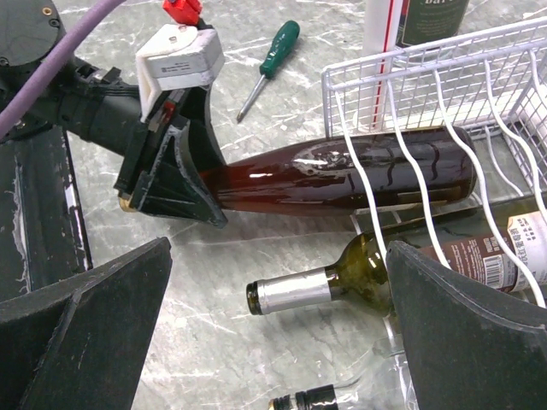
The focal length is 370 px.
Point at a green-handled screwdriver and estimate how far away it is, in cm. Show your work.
Position in the image: (285, 40)
Endpoints: (250, 108), (294, 21)
Apparent size = √((294 - 250)² + (108 - 21)²) = 97 px
True size ≈ 13.2 cm
Distance = focal length × true size / apparent size = 370 × 13.2 / 97 = 50.4 cm
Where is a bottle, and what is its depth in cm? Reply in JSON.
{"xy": [352, 279], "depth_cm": 29.8}
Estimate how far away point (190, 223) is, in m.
0.404
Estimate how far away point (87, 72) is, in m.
0.285
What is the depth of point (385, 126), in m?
0.373
